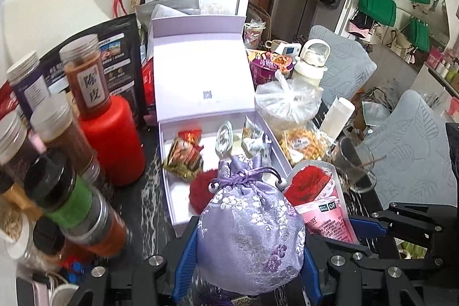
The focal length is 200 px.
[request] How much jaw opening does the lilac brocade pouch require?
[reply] Just about 5.4cm.
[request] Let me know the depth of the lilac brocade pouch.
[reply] About 8.7cm from the camera.
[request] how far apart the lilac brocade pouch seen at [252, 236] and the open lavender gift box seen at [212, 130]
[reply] Around 38.9cm, point to point.
